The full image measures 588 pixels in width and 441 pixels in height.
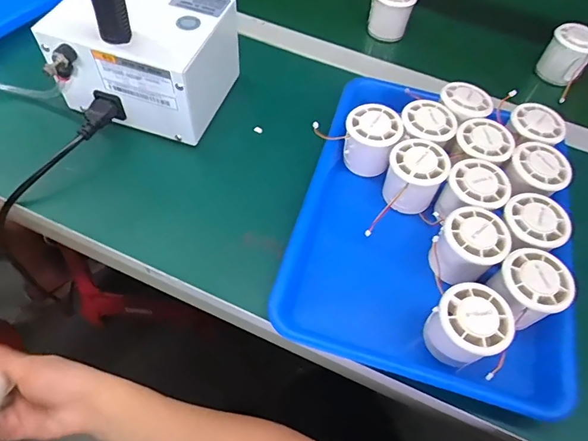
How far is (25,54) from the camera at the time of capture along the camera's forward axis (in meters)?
0.523

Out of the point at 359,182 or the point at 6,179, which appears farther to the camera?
the point at 6,179

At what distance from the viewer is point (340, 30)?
2.157ft

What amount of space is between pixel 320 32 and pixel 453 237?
1.424 feet

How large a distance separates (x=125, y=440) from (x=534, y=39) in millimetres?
653

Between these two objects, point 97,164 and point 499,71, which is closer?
point 97,164

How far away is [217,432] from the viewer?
0.411 m

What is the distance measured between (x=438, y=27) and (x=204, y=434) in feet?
2.190

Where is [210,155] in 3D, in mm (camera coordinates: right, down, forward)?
(-94, -73, 499)

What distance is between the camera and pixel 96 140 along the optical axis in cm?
48.8

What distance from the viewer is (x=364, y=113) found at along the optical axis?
455 mm

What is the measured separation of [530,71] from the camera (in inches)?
24.01

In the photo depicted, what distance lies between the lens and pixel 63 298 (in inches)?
41.32

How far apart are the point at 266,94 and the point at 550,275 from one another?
1.186 ft

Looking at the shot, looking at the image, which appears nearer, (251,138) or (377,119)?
(377,119)

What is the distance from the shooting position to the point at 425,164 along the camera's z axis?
1.367 feet

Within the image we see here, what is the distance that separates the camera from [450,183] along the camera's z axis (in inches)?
16.43

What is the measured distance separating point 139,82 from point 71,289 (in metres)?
0.777

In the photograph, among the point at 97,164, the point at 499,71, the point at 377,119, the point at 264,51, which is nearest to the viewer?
the point at 377,119

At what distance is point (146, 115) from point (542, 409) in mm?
451

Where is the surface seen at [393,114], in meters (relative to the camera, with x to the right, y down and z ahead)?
(0.102, -0.109, 0.454)

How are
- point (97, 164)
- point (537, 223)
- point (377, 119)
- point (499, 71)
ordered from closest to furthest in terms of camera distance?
point (537, 223)
point (377, 119)
point (97, 164)
point (499, 71)

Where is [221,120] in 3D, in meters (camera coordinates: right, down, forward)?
(-0.084, -0.116, 0.513)
